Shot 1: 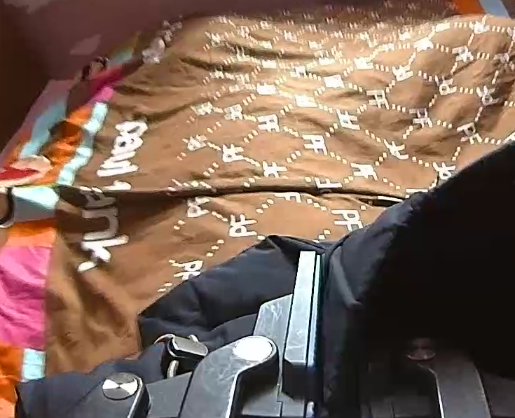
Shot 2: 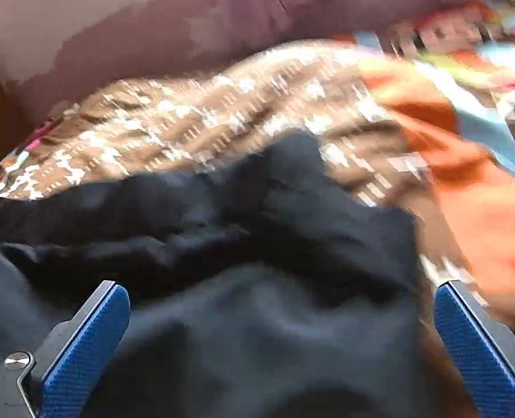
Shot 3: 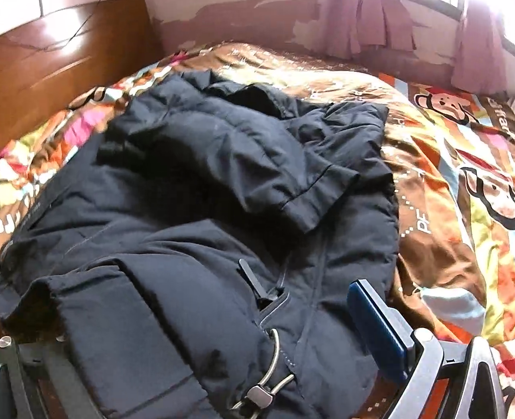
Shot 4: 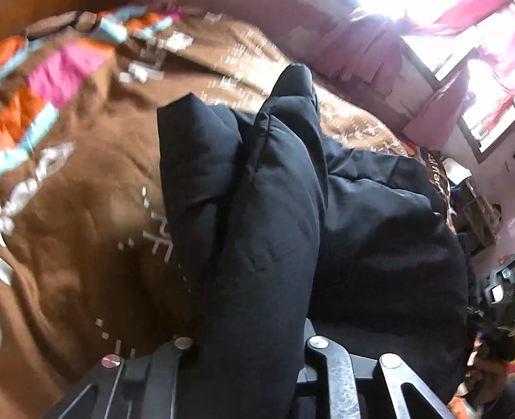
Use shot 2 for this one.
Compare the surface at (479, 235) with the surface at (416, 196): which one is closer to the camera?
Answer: surface at (479, 235)
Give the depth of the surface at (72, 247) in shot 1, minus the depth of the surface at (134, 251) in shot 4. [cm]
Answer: 42.1
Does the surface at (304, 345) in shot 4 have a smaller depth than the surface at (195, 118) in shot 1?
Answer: Yes.
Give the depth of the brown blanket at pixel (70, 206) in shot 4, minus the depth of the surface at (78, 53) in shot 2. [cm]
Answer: -106.0
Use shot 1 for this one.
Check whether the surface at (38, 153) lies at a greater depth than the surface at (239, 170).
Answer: Yes.
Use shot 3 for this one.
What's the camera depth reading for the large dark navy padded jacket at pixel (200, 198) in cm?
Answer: 29.1
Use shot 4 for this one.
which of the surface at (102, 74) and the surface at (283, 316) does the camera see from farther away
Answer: surface at (102, 74)
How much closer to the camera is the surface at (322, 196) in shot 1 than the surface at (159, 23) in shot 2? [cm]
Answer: 66.5
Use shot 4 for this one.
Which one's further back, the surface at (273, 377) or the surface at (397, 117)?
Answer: surface at (397, 117)
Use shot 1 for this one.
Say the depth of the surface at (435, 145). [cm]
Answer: 52.4
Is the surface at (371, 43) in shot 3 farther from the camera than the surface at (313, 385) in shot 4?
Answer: Yes.
